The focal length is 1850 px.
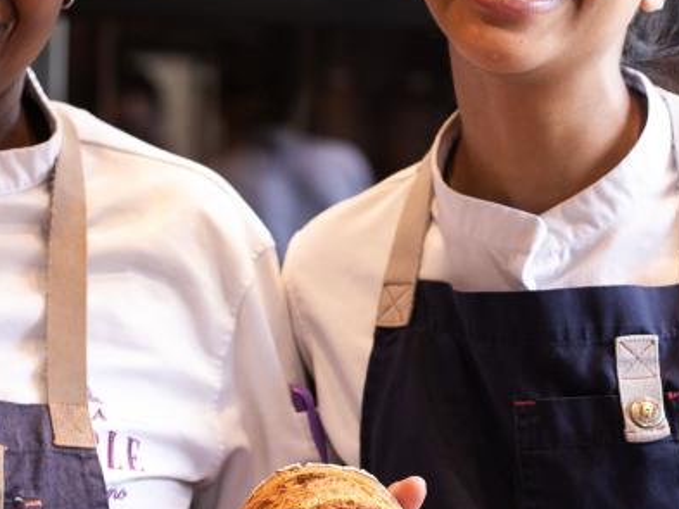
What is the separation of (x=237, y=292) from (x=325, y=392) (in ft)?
0.42

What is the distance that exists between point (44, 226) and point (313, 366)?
11.3 inches

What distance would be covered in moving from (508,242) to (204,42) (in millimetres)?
1613

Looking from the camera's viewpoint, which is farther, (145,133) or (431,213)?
(145,133)

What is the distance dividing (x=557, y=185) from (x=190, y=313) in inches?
13.9

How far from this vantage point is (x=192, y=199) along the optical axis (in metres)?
1.73

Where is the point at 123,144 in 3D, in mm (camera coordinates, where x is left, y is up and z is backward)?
(208, 106, -1773)

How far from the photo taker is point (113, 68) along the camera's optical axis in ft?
10.4

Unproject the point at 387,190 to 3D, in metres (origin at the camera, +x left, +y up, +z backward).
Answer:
(-0.05, 0.06, -1.80)

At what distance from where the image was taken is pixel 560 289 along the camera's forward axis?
5.38ft

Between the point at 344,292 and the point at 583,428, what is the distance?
0.27 metres

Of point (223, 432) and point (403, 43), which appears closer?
point (223, 432)

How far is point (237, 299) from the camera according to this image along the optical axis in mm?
1713

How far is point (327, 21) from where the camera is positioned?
317 cm

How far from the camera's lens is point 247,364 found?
171 centimetres

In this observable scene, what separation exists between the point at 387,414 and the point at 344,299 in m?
0.13

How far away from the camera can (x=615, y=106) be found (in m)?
1.70

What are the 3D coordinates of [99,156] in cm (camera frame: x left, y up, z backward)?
(23, 9, -175)

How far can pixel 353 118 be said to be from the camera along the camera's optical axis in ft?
10.6

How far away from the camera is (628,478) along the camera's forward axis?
1583 mm
